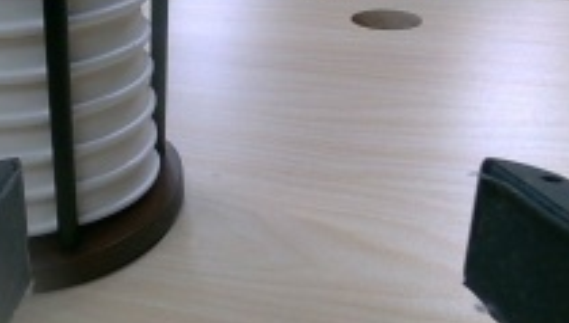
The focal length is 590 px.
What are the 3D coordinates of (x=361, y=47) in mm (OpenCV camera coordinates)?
(48, -73, 390)

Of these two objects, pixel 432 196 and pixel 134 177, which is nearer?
pixel 134 177

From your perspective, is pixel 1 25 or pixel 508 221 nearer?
pixel 508 221

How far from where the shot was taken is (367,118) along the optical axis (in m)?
0.303

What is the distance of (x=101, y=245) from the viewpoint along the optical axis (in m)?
0.191

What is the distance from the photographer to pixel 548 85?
341 mm

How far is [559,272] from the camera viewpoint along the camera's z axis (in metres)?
0.085

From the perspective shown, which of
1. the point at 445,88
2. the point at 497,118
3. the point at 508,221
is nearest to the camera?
the point at 508,221

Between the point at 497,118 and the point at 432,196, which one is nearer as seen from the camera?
the point at 432,196

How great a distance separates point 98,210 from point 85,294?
0.028m

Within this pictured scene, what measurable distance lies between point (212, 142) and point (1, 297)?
19.5 cm

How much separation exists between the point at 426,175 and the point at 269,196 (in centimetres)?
6.8

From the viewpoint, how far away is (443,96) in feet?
1.068

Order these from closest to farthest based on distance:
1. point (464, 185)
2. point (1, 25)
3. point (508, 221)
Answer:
point (508, 221) < point (1, 25) < point (464, 185)

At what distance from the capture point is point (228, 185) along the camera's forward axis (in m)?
0.246

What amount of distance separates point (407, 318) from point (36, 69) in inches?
5.23

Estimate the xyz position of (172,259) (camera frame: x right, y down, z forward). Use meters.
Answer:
(-0.040, 0.034, 0.204)

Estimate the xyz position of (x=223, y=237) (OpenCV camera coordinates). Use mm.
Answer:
(-23, 28, 216)

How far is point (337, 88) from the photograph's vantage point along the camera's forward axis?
1.092 ft

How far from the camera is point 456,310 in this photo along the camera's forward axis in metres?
0.190

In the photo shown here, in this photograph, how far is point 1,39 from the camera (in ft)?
0.504

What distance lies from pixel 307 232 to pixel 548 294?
0.137m

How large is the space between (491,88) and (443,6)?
0.506 feet
